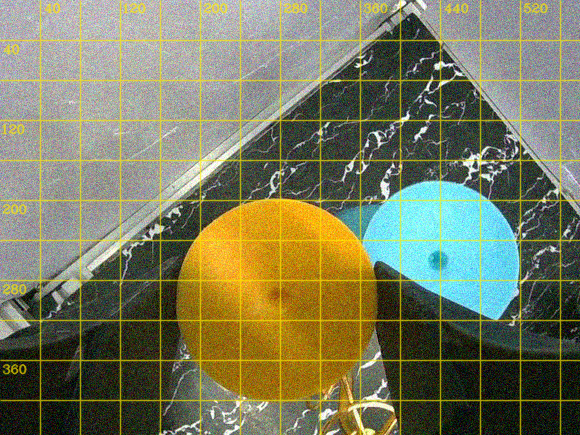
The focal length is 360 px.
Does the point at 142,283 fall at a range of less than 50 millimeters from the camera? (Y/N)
N
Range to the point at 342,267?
133 millimeters.
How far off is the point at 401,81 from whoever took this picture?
The point at 401,81 sits about 547 millimeters away.
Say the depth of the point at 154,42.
The depth is 214 millimeters.
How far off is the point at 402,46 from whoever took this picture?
The depth is 552 millimeters.
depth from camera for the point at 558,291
It's roughly 562 millimeters from the lens.
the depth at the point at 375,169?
Estimated at 529 millimeters.
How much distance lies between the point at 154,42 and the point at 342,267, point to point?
Approximately 180 millimeters.
